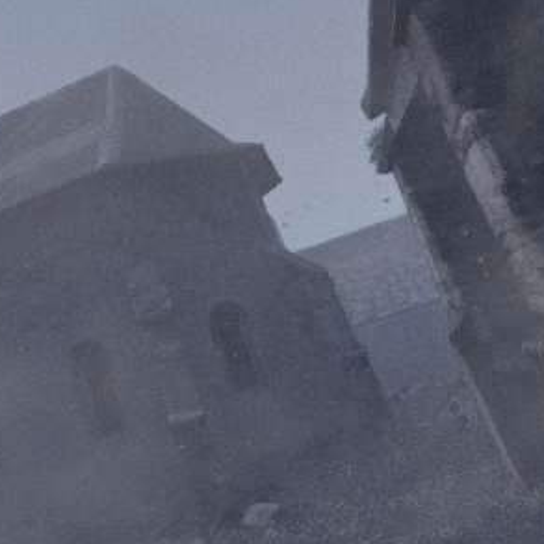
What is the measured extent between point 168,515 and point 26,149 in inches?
358

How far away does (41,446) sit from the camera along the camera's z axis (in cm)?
1193

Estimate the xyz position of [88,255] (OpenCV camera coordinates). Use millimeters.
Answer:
(-3908, -370, 12137)

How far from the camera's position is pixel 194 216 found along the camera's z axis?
42.7ft

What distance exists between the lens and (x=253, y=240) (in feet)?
44.7

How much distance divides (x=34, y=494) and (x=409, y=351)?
28.5 m

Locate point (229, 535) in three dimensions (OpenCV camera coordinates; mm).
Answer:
(-747, 3957, 9713)

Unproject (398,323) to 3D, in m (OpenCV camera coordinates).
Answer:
(7.15, 2.81, 37.67)

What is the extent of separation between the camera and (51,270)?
40.1 feet

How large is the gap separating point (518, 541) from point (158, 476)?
6.85 m

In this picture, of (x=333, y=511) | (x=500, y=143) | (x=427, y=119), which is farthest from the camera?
(x=333, y=511)

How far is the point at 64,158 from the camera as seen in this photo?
514 inches

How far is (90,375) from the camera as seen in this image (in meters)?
12.1

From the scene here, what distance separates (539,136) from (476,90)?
0.50 meters

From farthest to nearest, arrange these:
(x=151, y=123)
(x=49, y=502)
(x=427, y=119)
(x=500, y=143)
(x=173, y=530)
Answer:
(x=151, y=123)
(x=49, y=502)
(x=173, y=530)
(x=427, y=119)
(x=500, y=143)

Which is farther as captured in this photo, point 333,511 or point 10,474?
point 10,474

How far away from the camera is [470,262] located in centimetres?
834

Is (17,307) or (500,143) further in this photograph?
(17,307)

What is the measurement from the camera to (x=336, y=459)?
12.7 metres

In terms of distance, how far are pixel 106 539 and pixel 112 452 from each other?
5.06 ft

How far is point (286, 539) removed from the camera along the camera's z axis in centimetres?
886

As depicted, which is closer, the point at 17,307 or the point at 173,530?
the point at 173,530

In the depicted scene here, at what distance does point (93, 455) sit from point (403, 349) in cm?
2795
